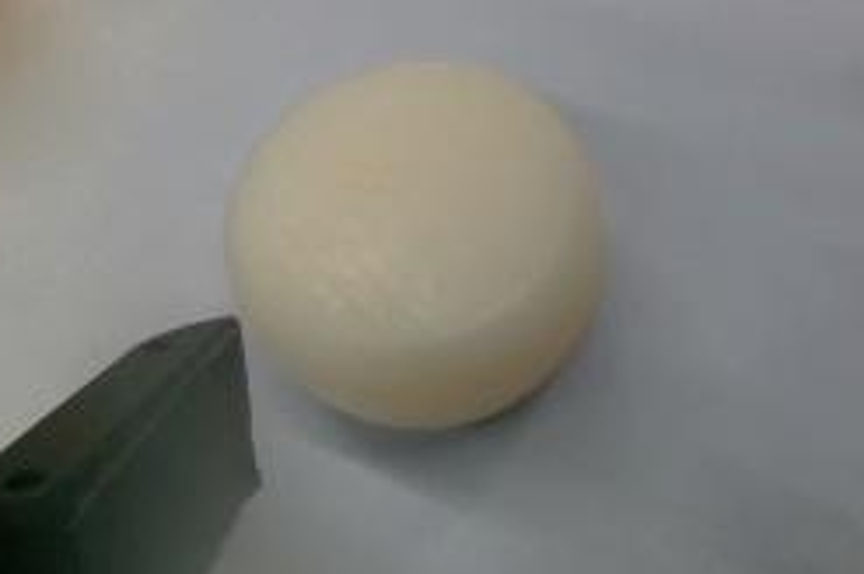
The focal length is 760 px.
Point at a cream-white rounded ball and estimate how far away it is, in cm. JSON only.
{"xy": [418, 239], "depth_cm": 12.6}
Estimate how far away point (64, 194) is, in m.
0.180
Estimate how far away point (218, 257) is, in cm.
16.9
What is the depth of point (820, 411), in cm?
14.4
